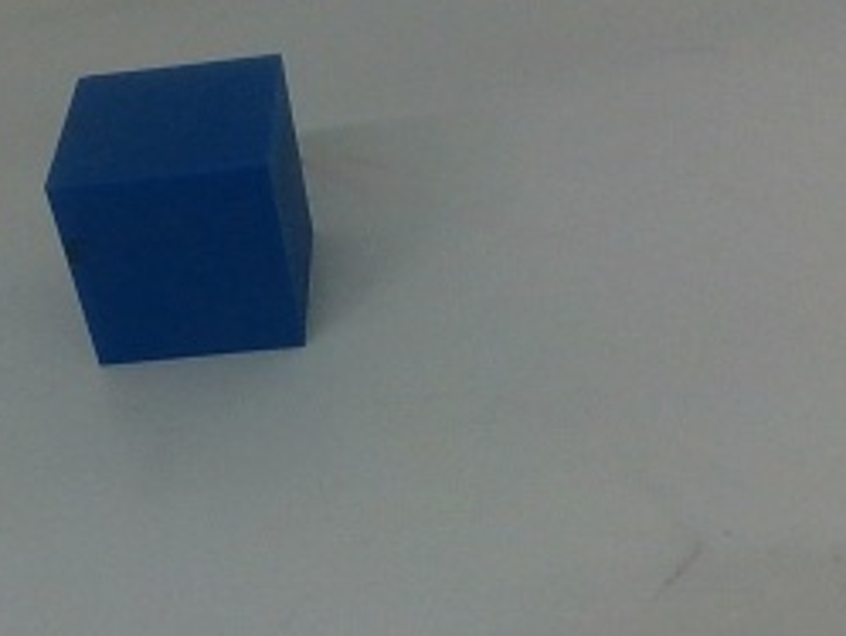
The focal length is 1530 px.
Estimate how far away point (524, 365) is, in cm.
34.1
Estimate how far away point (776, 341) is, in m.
0.33
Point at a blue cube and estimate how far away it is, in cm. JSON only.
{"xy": [178, 188], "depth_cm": 33.4}
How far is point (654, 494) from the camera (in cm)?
30.3
